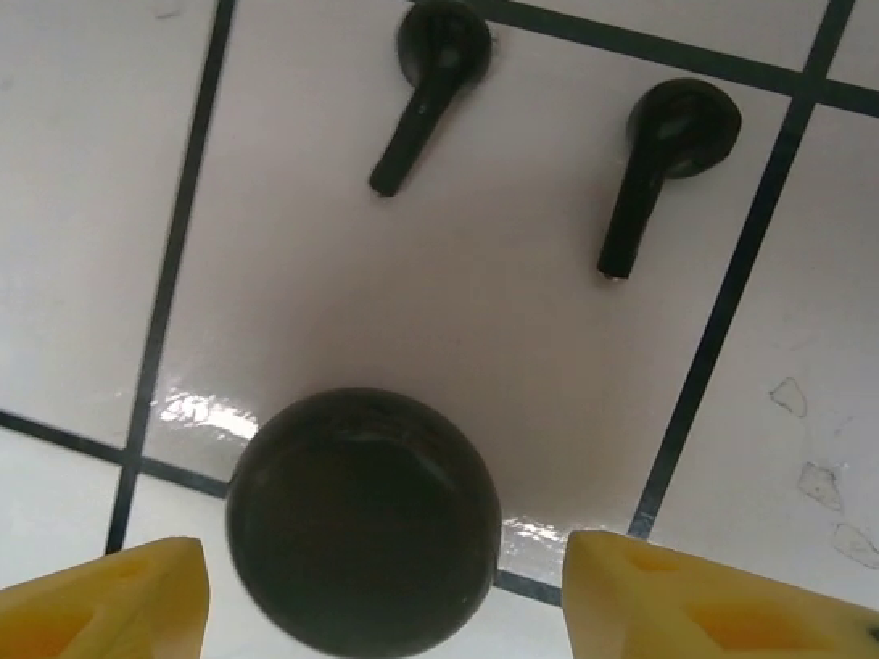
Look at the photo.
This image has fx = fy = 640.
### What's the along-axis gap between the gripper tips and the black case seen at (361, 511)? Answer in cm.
1.5 centimeters

